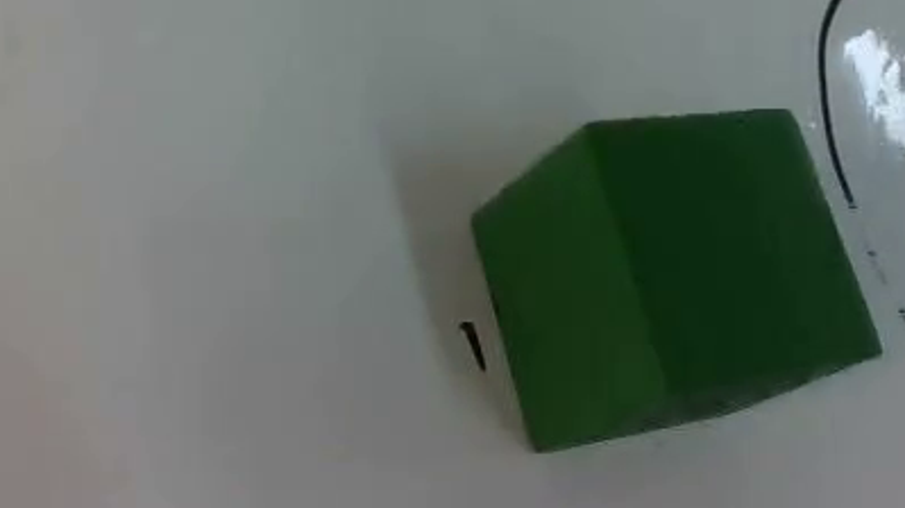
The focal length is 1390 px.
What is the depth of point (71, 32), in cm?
26.6
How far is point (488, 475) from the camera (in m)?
0.27
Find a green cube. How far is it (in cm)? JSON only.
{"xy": [674, 275], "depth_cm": 23.5}
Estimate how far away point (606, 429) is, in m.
0.24
